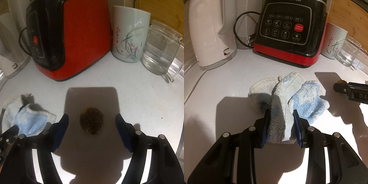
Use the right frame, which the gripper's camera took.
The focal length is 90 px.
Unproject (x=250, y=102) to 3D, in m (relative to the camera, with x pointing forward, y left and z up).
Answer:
(0.145, 0.044, -0.018)

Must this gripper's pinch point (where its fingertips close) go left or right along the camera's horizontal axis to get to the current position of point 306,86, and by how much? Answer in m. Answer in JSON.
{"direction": "right", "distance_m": 0.036}

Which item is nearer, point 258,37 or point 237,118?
point 237,118

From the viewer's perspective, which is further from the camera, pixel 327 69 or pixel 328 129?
pixel 327 69

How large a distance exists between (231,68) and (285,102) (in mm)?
176

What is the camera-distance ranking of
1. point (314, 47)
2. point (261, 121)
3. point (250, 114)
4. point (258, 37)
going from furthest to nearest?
point (258, 37) > point (314, 47) > point (250, 114) > point (261, 121)

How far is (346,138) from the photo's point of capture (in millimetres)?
105

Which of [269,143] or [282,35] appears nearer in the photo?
[269,143]

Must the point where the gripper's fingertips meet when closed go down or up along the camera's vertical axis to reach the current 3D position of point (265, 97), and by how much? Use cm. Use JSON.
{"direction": "up", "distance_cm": 2.9}

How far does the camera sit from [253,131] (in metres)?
0.069

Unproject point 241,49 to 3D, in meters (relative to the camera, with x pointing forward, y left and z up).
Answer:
(0.266, 0.126, 0.150)

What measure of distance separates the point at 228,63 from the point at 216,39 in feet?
0.268

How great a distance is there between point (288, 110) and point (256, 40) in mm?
212

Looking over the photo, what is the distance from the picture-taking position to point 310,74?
0.200m

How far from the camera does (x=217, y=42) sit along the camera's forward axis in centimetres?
15.5

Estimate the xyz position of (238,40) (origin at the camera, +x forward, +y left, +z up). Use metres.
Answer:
(0.224, 0.121, 0.162)

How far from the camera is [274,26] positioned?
0.163 m

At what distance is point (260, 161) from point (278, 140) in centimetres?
5.0

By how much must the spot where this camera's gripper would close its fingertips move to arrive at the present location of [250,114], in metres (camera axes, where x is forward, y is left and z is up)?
(0.001, 0.048, -0.001)

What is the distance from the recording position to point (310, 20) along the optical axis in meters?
0.125

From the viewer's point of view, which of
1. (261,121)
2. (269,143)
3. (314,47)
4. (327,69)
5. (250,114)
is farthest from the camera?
(327,69)

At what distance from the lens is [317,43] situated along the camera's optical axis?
16.2 cm

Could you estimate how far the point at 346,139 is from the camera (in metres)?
0.104

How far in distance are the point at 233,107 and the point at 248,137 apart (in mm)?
90

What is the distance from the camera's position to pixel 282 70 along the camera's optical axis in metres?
0.202

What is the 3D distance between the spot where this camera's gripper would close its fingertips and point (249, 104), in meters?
0.057

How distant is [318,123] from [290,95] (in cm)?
7.5
